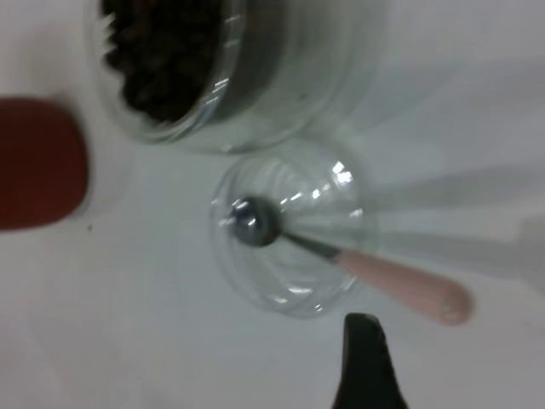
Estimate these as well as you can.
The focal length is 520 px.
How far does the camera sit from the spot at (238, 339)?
0.304 metres
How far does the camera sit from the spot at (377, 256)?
0.237 metres
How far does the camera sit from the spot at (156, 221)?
0.338 metres
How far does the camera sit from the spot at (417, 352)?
0.231 metres
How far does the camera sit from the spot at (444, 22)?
0.203 metres
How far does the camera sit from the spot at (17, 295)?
0.497 metres
